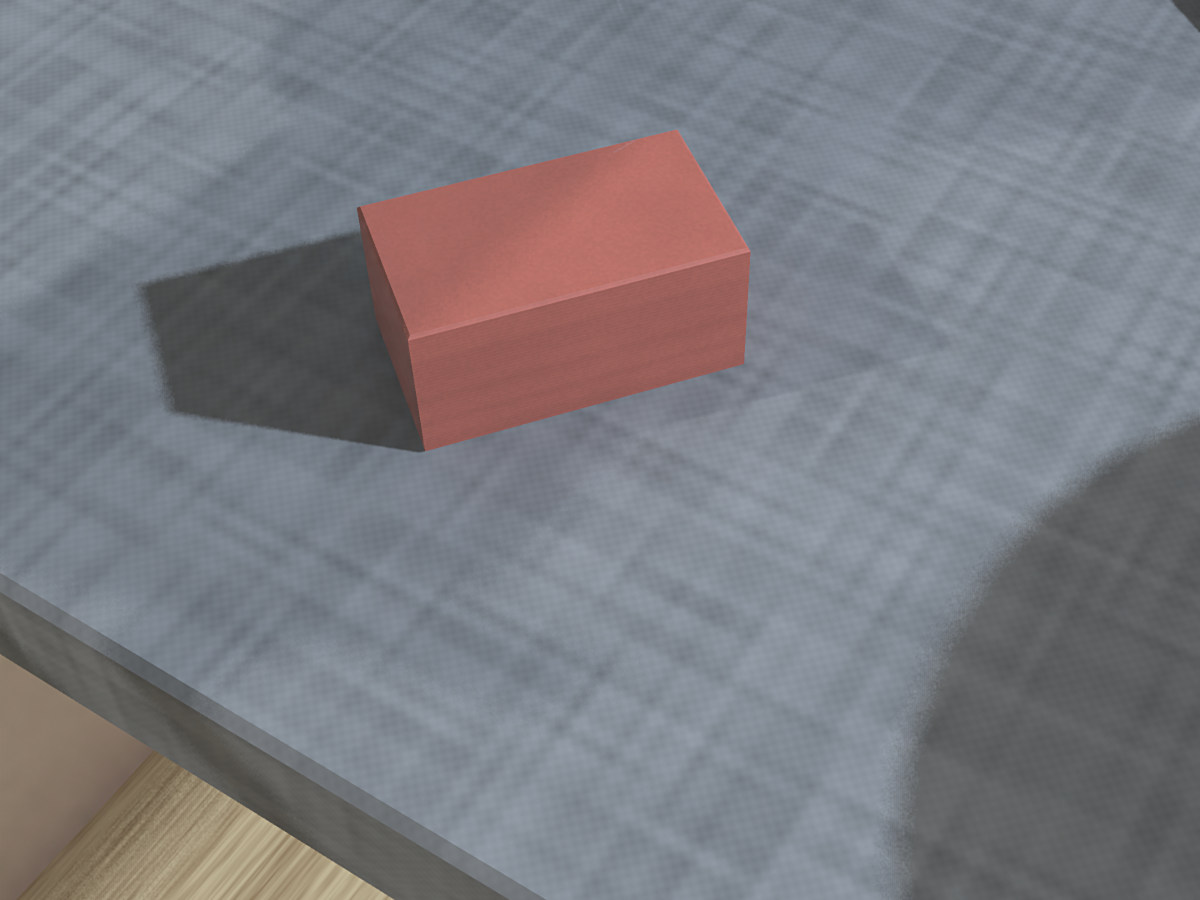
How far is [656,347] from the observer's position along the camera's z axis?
0.29 metres

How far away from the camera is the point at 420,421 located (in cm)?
28.0

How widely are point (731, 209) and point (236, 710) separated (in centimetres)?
13.5

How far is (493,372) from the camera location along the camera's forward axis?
0.909 feet

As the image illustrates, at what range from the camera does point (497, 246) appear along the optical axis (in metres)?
0.28

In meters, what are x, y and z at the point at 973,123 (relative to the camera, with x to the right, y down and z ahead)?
(0.074, -0.065, 0.339)

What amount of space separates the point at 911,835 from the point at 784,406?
8.2 centimetres

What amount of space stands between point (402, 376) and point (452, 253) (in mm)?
24

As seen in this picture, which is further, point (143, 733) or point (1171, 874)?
point (143, 733)

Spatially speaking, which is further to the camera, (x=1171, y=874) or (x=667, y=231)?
(x=667, y=231)

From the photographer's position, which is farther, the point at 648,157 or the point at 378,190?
the point at 378,190

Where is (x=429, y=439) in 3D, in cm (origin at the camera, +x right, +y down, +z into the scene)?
(-2.8, -0.2, 28.4)

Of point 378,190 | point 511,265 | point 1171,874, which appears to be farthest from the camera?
point 378,190

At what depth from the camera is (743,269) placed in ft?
0.92

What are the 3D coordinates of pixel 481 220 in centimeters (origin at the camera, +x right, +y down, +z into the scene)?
(-2.0, -3.8, 28.2)

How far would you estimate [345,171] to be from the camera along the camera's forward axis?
334 millimetres

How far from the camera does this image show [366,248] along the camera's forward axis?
11.36 inches

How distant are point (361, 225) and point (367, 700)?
82 millimetres

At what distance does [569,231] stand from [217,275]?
2.94 inches

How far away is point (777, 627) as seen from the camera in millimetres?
261

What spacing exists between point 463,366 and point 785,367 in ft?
0.19

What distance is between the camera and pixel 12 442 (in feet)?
0.95

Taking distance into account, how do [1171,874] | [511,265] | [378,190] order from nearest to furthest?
[1171,874], [511,265], [378,190]
